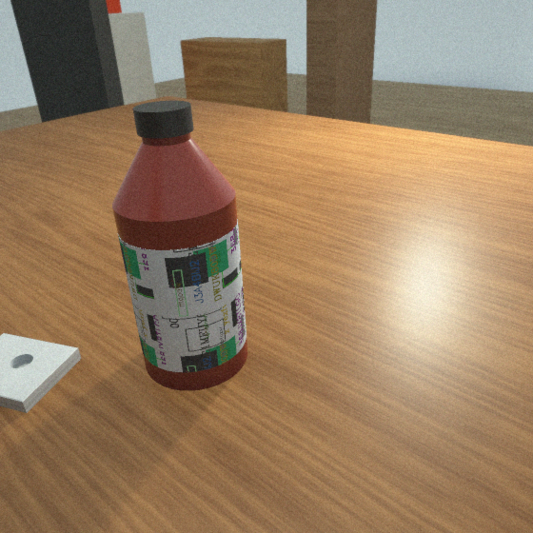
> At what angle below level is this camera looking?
29 deg.
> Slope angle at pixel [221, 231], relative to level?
90 deg.
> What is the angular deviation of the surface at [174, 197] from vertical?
33 deg.
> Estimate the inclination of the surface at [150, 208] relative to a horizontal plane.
56 deg.
